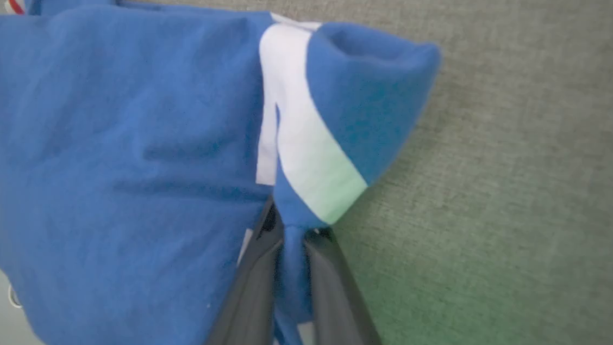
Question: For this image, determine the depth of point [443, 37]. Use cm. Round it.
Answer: 10 cm.

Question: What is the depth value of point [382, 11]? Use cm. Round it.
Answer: 10 cm.

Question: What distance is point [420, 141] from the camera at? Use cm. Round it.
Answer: 10 cm.

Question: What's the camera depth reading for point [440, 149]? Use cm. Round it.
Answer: 10 cm.

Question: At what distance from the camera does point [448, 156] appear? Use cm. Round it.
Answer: 10 cm.

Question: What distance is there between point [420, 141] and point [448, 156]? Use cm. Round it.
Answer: 1 cm.

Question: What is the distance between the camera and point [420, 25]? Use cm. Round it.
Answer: 10 cm.

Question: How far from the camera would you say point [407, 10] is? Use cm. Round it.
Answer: 10 cm.

